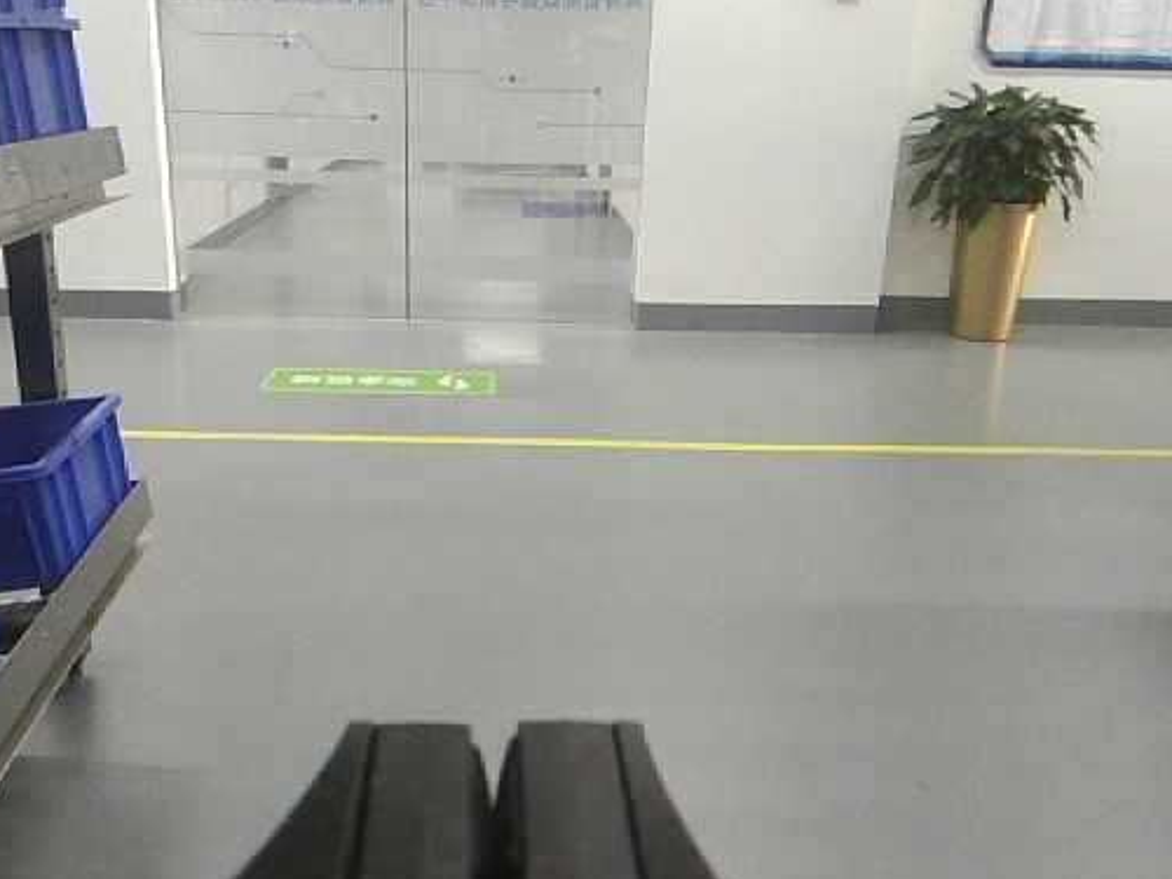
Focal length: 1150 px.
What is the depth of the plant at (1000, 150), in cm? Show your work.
True size ~ 40.6 cm
Opposite edges: (1000, 90), (1000, 202)
Size in pixels = 202 - 90 = 112 px
Distance = focal length * true size / size in pixels = 1150 * 40.6 / 112 = 416.9 cm
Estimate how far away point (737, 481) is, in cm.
286.3
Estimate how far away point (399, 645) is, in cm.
203.5
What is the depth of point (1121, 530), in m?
2.616
